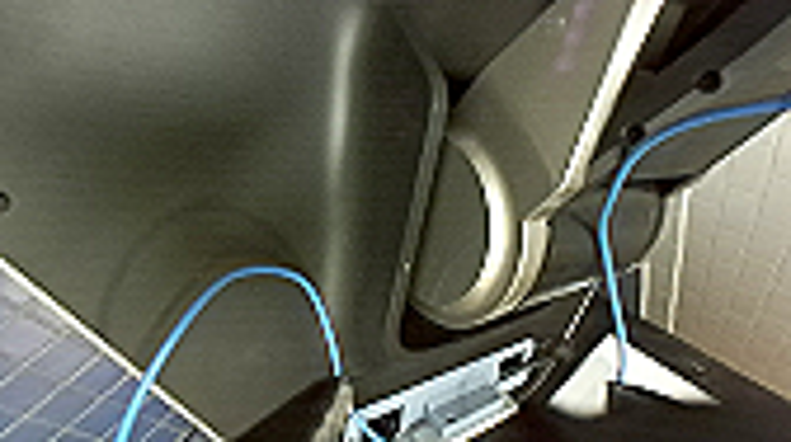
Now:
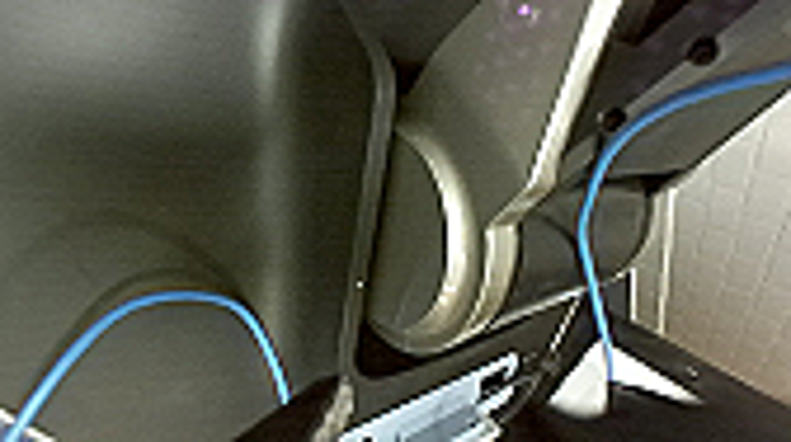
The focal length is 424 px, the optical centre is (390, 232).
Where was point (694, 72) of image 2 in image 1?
[702, 99]
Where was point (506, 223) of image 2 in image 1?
[539, 217]
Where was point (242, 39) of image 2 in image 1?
[320, 56]
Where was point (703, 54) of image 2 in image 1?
[709, 84]
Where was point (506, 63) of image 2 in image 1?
[545, 83]
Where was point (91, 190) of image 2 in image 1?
[199, 180]
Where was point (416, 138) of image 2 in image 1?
[464, 143]
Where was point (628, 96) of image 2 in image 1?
[647, 115]
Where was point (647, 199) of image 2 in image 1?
[661, 200]
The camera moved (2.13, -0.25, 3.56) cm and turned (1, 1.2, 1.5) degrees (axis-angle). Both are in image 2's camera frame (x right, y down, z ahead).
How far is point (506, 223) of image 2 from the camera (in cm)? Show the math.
Same point in image 1: (539, 217)
Lens distortion: small
Without the rotation = (539, 217) rotated by (-1, -1.2, -1.5) degrees = (529, 221)
Shift in x = 529 - 506 = 23 px
Pixels from centre = 529 - 390 = 139 px
Depth = (focal length * move right - pixels from centre * move ahead) / shift = (424 * 2.13 - 139 * 3.56) / 23 = (903.12 - 494.84) / 23 = 408.28 / 23 = 17.8 cm
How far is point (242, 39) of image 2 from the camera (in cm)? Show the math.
Same point in image 1: (320, 56)
Lens distortion: small
Without the rotation = (320, 56) rotated by (-1, -1.2, -1.5) degrees = (307, 66)
Shift in x = 307 - 242 = 65 px
Pixels from centre = 307 - 390 = -83 px
Depth = (focal length * move right - pixels from centre * move ahead) / shift = (424 * 2.13 - (-83) * 3.56) / 65 = (903.12 - (-295.48)) / 65 = 1198.6 / 65 = 18.4 cm
